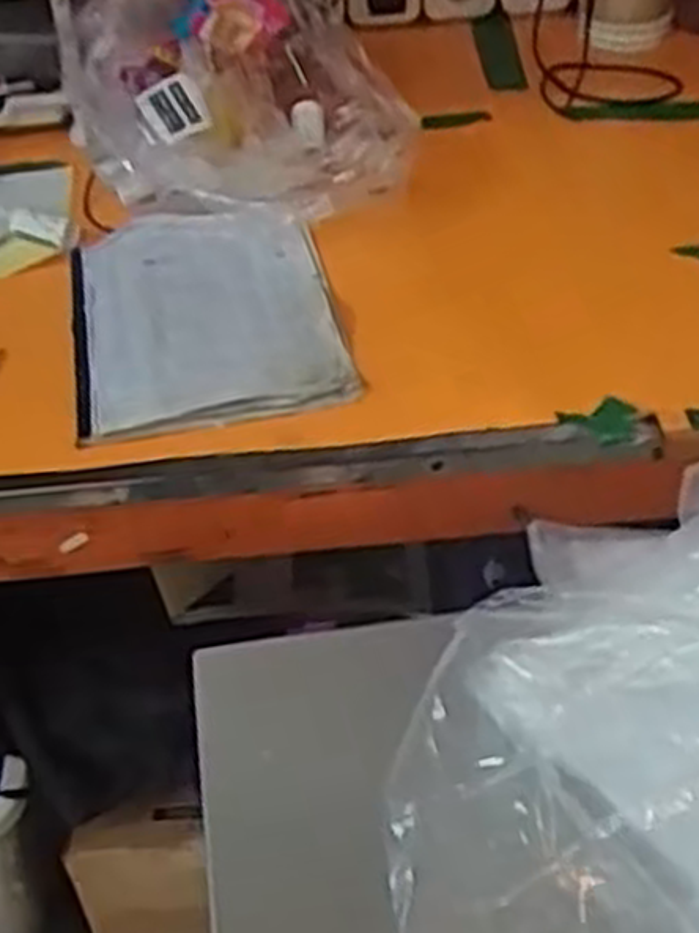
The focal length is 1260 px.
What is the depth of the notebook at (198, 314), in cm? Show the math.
Opposite edges: (74, 379), (362, 381)
True size ≈ 23.4 cm
Size in the image = √((362 − 74)² + (381 − 379)²) = 288 px
Distance from the camera = focal length × true size ÷ size in the image = 1260 × 23.4 ÷ 288 = 102.4 cm
